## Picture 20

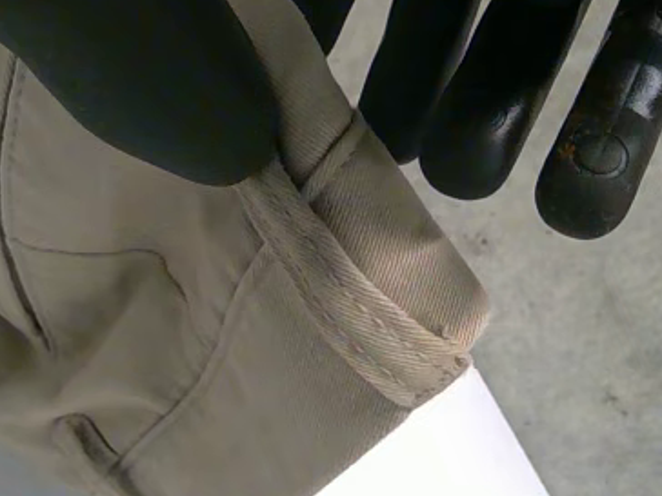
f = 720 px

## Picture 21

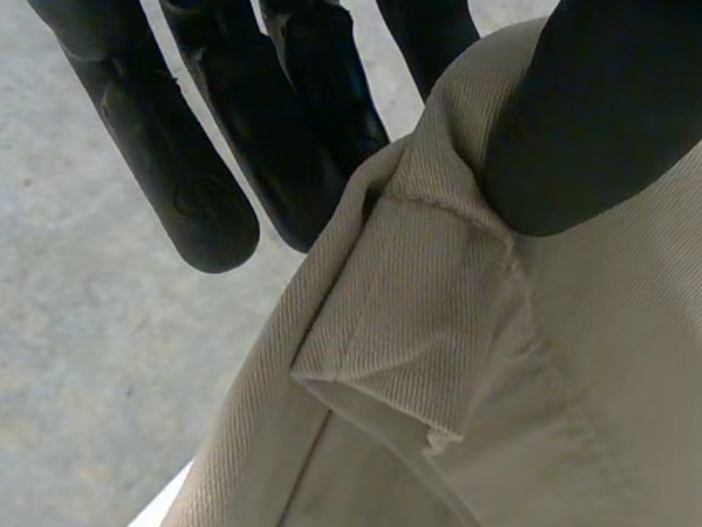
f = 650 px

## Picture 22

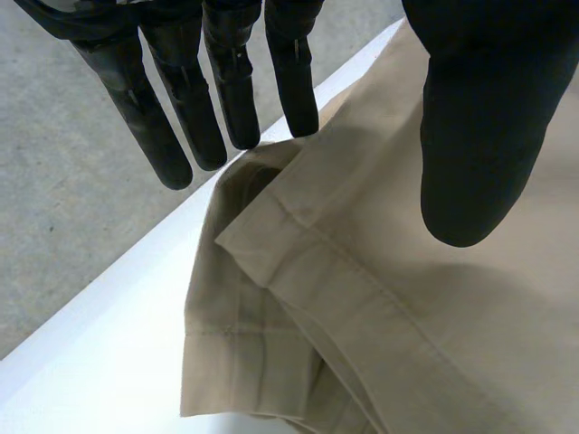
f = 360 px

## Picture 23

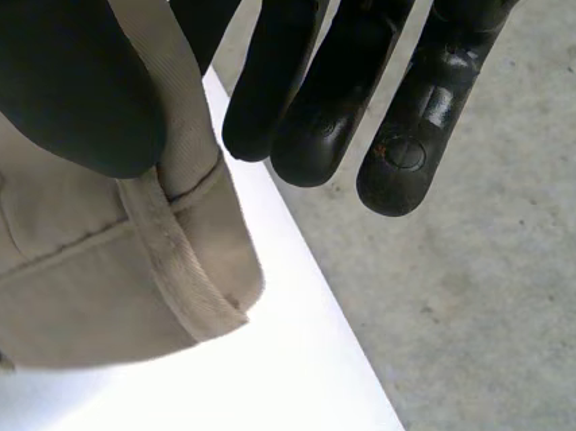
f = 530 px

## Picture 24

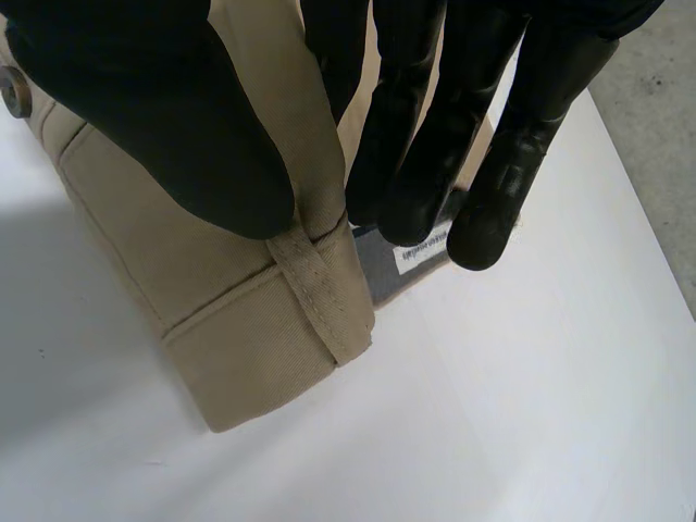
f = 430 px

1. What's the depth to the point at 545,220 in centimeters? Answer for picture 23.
68.1
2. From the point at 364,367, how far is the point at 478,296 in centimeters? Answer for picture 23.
17.5
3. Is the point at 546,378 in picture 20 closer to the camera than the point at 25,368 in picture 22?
No.
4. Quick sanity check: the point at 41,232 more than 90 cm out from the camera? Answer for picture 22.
No.
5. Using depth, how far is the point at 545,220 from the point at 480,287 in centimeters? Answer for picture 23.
11.4
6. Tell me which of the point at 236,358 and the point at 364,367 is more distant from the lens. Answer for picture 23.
point at 364,367
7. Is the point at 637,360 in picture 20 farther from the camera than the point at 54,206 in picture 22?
Yes.
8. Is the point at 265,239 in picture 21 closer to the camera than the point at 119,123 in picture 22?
No.
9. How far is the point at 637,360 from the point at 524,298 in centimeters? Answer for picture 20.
12.4
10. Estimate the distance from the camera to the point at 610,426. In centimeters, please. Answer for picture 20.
71.5
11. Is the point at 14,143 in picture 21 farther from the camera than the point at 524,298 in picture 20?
No.
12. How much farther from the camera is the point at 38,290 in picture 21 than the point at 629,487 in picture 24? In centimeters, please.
28.1
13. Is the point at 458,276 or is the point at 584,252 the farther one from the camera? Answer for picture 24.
point at 584,252
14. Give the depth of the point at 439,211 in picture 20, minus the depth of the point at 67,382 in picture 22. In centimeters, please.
44.0
